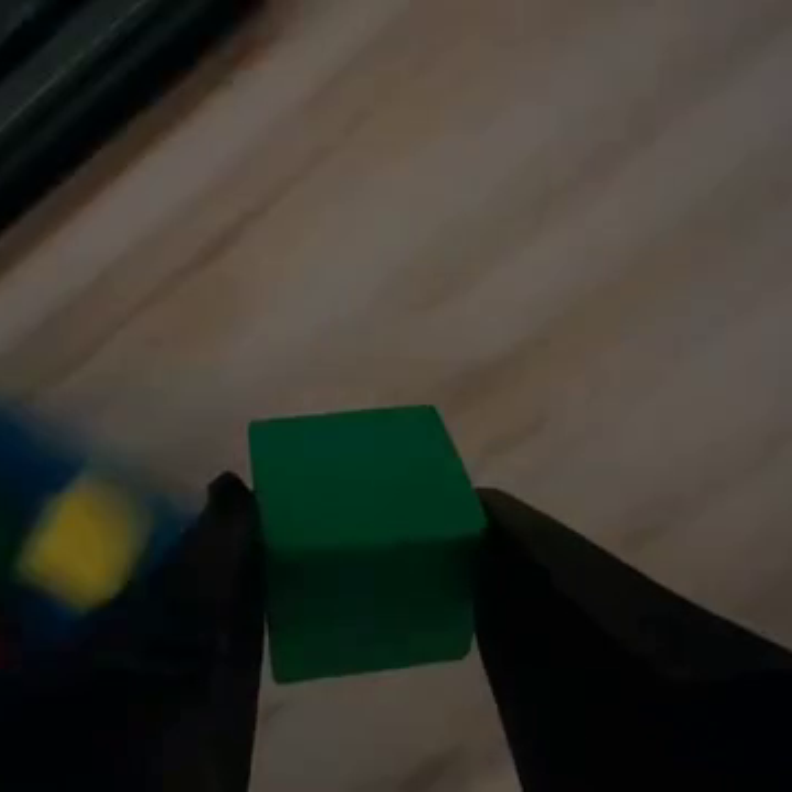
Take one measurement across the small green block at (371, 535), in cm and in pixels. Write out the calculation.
Real size ≈ 3.8 cm
Edges: (359, 413), (385, 666)
Apparent size = sqrt((385 - 359)^2 + (666 - 413)^2) = 254 px
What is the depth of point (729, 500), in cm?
19.5
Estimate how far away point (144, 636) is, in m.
0.063
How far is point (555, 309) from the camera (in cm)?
21.6
